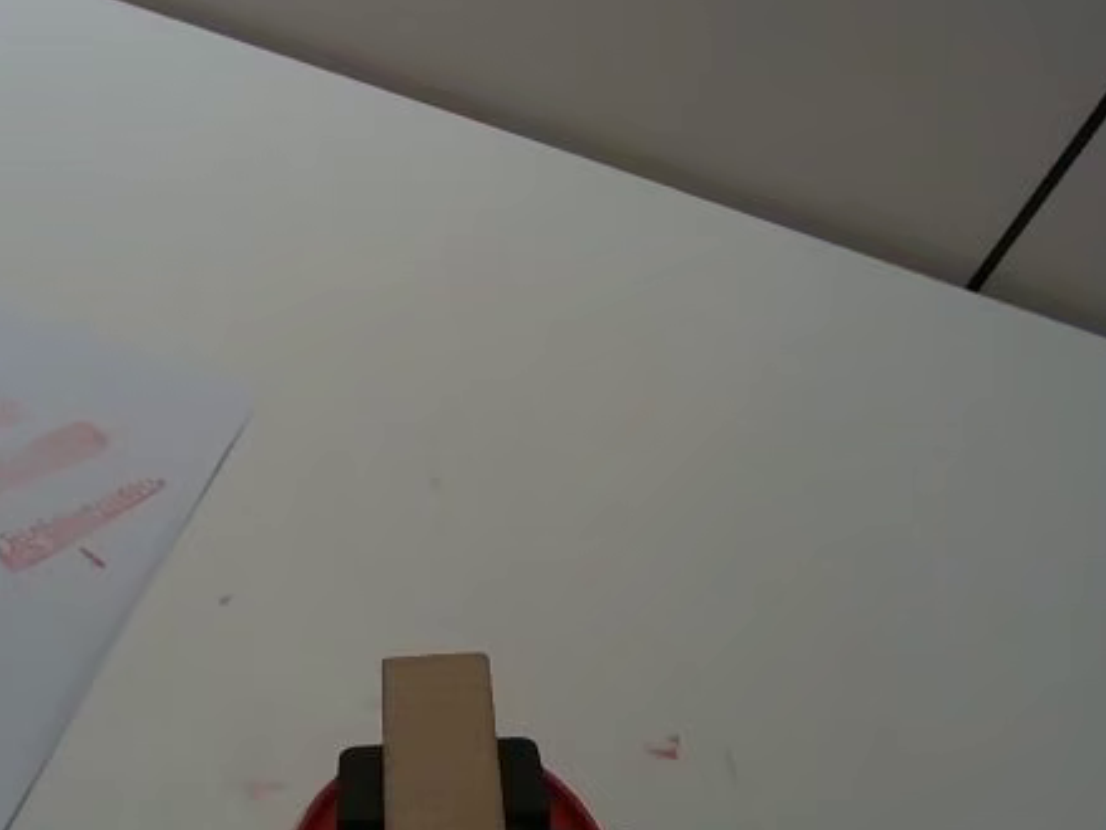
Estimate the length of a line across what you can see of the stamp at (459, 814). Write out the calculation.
Actual size ≈ 1.8 cm
Edge pixels: (382, 818), (505, 812)
Size in the image = √((505 − 382)² + (818 − 812)²) = 123 px
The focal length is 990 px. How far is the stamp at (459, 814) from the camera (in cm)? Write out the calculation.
Distance = focal length × actual size / size in the image = 990 × 1.8 / 123 = 14.5 cm
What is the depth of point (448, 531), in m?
0.243
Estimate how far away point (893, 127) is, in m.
0.304
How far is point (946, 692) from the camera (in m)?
0.229
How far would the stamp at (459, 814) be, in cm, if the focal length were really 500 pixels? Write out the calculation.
Distance = focal length × actual size / size in the image = 500 × 1.8 / 123 = 7.3 cm
